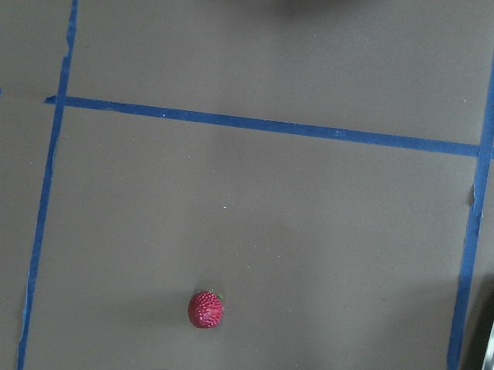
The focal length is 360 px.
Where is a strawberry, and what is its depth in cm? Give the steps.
Position in the image: (204, 304)
Endpoints: (205, 291), (205, 327)
Size in the image = 327 − 291 = 36 px
Actual size ≈ 3.0 cm
Distance from the camera = focal length × actual size ÷ size in the image = 360 × 3.0 ÷ 36 = 30.0 cm
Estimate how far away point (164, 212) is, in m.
0.344
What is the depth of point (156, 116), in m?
0.347
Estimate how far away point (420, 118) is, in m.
0.308
